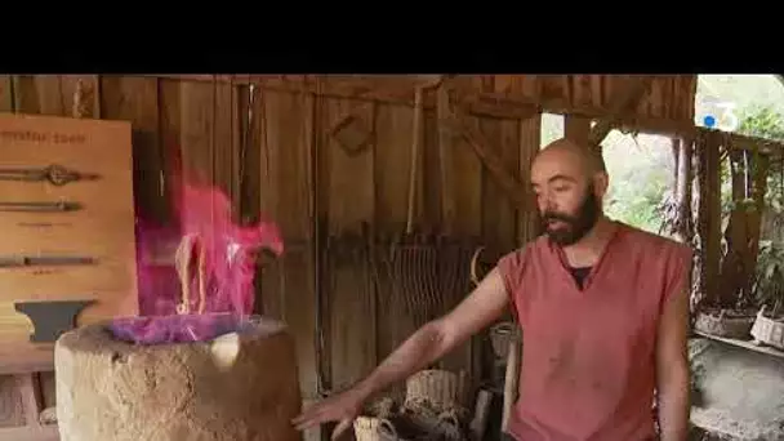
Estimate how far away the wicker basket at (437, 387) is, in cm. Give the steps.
Edge pixels: (405, 389), (463, 389)
True span ~ 19.9 cm
Span in the image = 463 - 405 = 58 px
Focal length ~ 710 px
Depth = focal length * true span / span in the image = 710 * 19.9 / 58 = 243.6 cm
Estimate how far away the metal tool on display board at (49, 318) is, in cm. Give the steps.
Edge pixels: (14, 304), (95, 302)
True span ~ 21.9 cm
Span in the image = sqrt((95 - 14)**2 + (304 - 302)**2) = 81 px
Depth = focal length * true span / span in the image = 710 * 21.9 / 81 = 192.0 cm
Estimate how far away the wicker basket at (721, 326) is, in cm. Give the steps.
Edge pixels: (694, 320), (752, 325)
True span ~ 23.9 cm
Span in the image = sqrt((752 - 694)**2 + (325 - 320)**2) = 58 px
Depth = focal length * true span / span in the image = 710 * 23.9 / 58 = 292.6 cm
